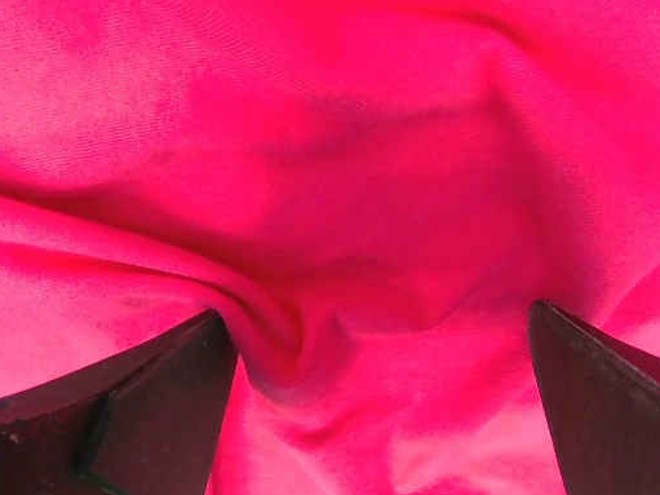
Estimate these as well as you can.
Operator: How much space is there between your fingertips and the pink cloth at column 360, row 145 (centimetres)?
Robot: 5.2 centimeters
